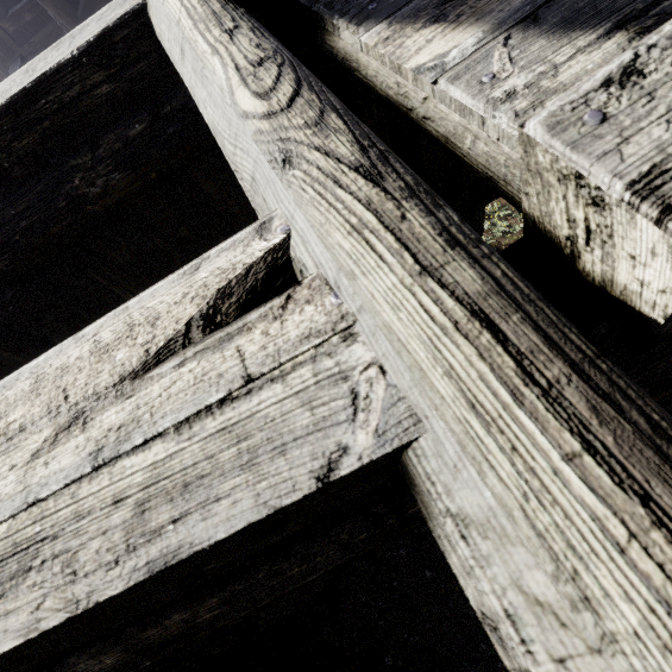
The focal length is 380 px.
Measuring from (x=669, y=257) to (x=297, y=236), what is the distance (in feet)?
2.08

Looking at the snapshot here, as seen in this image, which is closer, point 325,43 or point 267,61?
point 267,61

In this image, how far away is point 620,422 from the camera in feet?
1.61

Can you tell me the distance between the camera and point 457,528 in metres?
0.54

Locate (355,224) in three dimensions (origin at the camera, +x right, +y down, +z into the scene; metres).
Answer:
(0.03, -0.21, 0.72)

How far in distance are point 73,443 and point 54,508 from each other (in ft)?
0.41

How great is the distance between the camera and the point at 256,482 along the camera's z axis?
2.04 feet

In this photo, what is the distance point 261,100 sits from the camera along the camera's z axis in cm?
99

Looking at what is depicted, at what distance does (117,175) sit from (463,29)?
2.18m

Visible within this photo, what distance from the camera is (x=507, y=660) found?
512 millimetres

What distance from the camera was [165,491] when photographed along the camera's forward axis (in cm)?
67

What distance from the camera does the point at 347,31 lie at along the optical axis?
128 cm

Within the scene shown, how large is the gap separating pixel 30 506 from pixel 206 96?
125 cm

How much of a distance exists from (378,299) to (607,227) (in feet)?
1.35

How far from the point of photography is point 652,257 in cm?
61

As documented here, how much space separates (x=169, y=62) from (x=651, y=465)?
2.68m

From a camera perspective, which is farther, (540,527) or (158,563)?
(158,563)

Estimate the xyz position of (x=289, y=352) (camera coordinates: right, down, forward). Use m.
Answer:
(-0.09, 0.03, 0.70)

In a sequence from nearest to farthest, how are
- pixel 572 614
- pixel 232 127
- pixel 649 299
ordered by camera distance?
1. pixel 572 614
2. pixel 649 299
3. pixel 232 127

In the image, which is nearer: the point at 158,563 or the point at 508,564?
the point at 508,564

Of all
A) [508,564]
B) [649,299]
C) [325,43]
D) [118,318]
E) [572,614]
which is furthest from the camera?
[325,43]

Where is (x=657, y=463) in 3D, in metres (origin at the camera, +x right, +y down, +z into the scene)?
(0.37, 0.15, 0.46)

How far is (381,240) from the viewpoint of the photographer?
69cm
